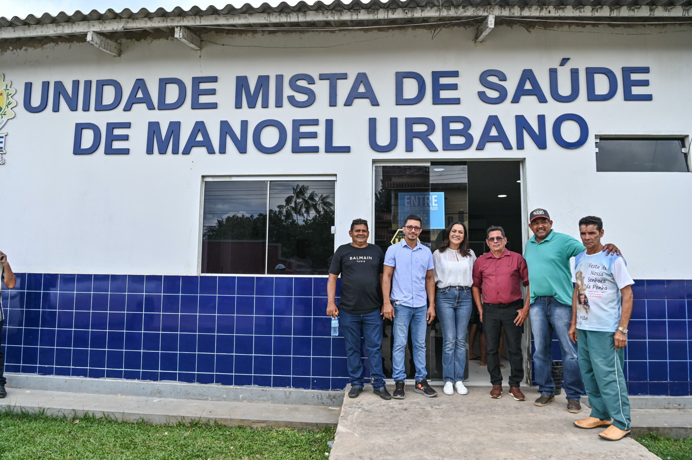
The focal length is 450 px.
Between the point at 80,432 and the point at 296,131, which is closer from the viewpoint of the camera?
the point at 80,432

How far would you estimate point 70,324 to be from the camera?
527cm

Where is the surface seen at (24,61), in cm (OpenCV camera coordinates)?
(-406, -213, 566)

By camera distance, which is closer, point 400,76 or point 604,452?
point 604,452

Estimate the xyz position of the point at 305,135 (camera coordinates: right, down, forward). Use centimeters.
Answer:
(-46, -108, 511)

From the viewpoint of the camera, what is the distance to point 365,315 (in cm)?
445

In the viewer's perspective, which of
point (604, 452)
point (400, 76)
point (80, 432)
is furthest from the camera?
point (400, 76)

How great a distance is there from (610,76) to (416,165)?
7.70ft

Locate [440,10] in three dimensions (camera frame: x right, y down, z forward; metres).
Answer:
(0.96, -2.25, 4.59)

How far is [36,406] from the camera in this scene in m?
4.67

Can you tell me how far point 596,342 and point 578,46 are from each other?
337cm

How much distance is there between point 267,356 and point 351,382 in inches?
41.7

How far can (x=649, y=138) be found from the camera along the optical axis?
499 cm

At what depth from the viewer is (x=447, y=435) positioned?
3428mm

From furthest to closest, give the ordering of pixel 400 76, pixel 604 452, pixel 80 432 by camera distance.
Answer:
pixel 400 76 > pixel 80 432 > pixel 604 452

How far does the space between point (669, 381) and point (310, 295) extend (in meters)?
3.89

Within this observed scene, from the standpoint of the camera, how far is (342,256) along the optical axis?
4.55 m

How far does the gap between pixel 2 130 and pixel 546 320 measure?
263 inches

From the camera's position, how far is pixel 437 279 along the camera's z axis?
4570mm

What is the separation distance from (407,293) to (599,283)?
1.65 metres

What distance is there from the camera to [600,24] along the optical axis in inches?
197

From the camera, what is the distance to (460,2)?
14.9 feet

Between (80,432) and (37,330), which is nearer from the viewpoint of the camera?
(80,432)
